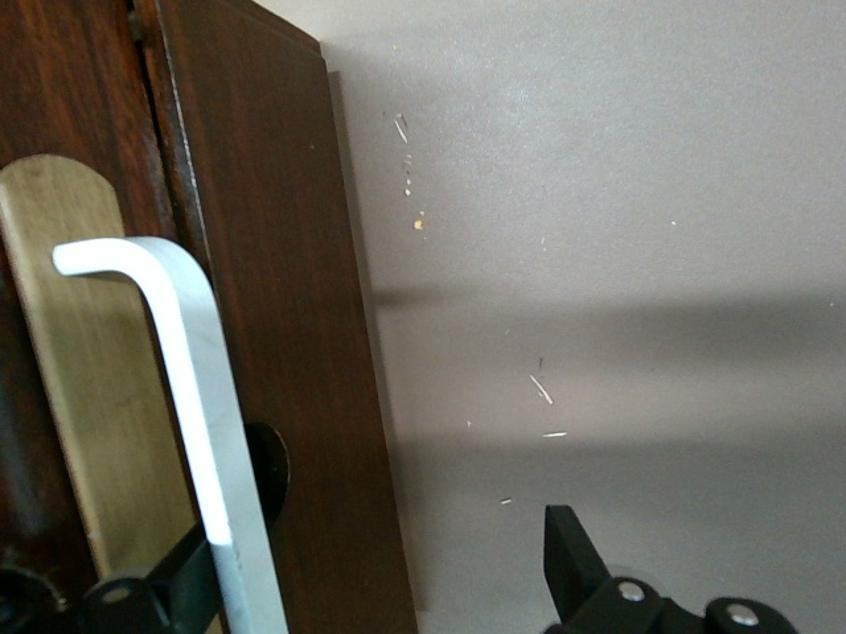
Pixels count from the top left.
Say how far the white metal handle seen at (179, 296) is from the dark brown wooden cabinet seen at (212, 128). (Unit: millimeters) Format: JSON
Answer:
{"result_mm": 74}
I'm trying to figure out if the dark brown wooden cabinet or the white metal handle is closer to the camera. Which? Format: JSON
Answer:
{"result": "white metal handle"}
